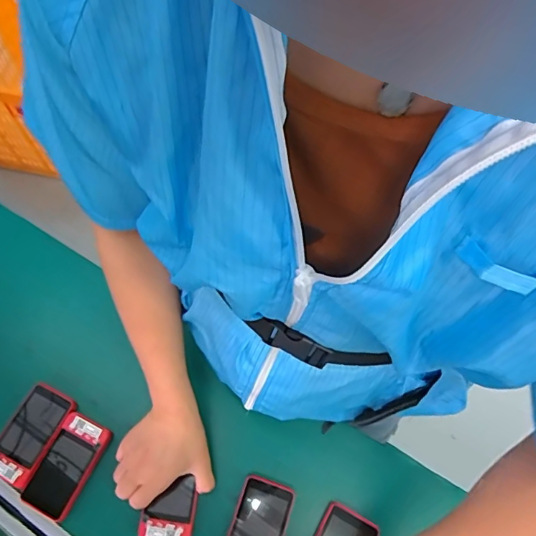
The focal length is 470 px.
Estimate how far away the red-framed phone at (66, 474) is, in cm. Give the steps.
Edge pixels: (93, 420), (38, 512)
True span across the view: about 13.4 cm
Span in the image = sqrt((93 - 38)^2 + (512 - 420)^2) = 107 px
Distance from the camera = focal length * true span / span in the image = 470 * 13.4 / 107 = 58.9 cm
